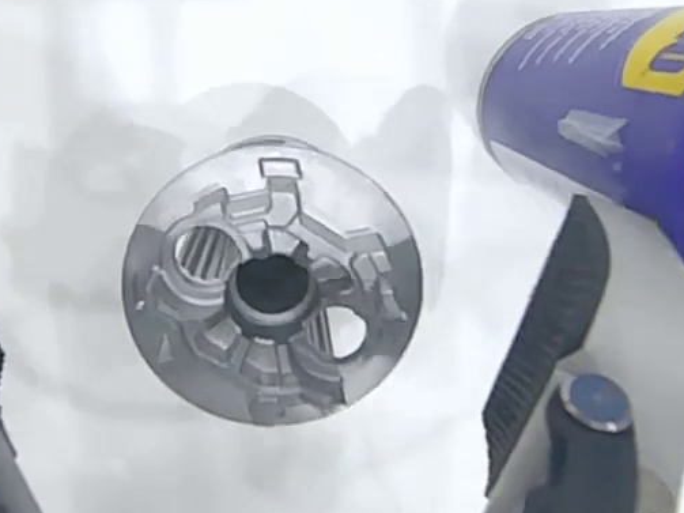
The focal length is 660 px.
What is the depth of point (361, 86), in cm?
17.2
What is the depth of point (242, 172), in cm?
10.6
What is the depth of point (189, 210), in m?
0.11
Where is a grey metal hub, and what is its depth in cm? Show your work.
Position in the image: (274, 274)
Edge pixels: (141, 350), (403, 219)
Size in the image = √((403 − 141)² + (350 − 219)²) = 293 px
True size ≈ 4.9 cm
Distance = focal length × true size ÷ size in the image = 660 × 4.9 ÷ 293 = 11.0 cm
